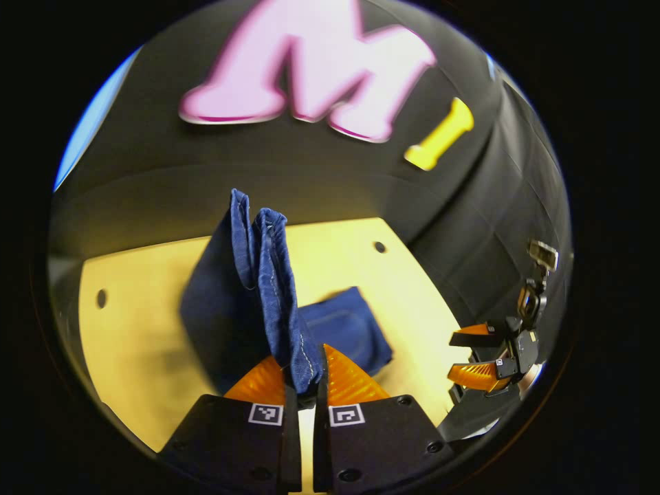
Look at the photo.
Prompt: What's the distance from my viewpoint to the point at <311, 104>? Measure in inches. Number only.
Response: 10.1

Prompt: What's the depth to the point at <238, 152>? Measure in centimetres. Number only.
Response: 28.1

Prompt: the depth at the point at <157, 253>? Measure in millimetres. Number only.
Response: 365

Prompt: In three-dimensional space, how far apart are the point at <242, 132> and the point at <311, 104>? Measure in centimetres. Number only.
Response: 11.1

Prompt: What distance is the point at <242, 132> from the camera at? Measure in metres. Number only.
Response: 0.251

